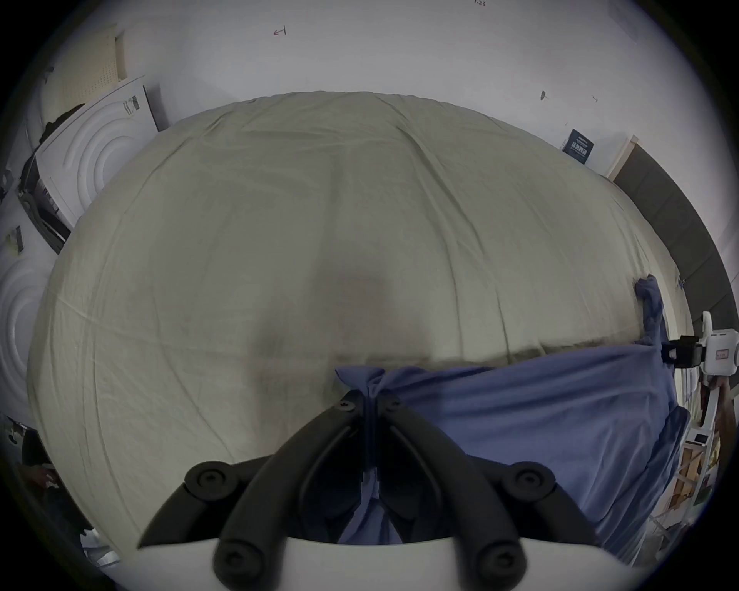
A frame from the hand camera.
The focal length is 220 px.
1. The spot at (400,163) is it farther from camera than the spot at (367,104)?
no
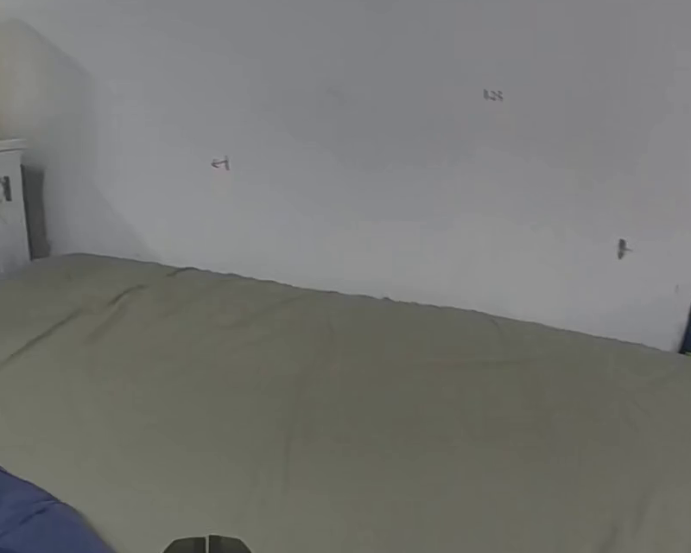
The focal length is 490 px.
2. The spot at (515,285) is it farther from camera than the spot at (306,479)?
yes
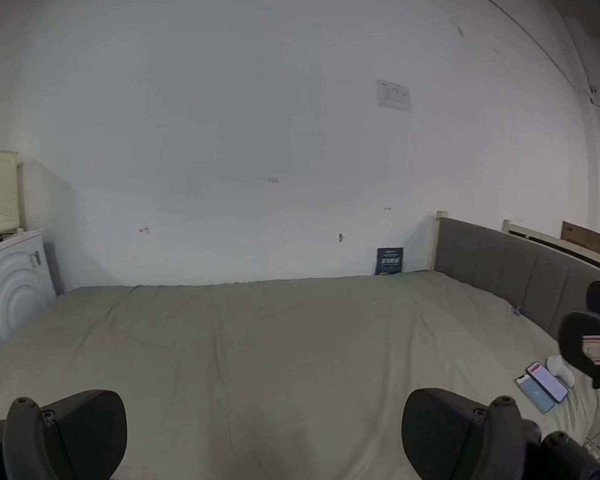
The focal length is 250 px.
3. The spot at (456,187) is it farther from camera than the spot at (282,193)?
yes
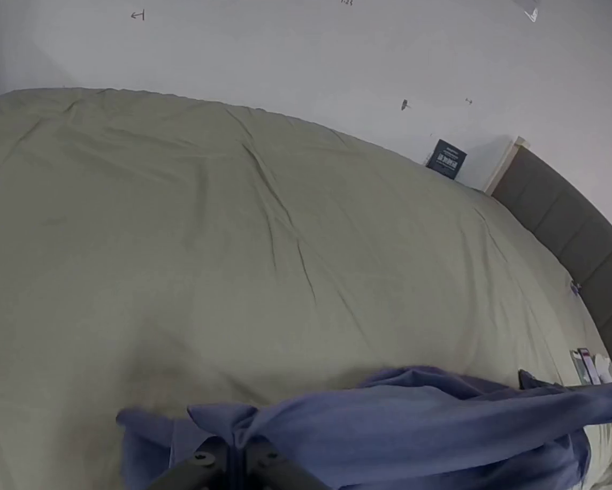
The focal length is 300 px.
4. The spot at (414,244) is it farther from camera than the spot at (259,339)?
yes
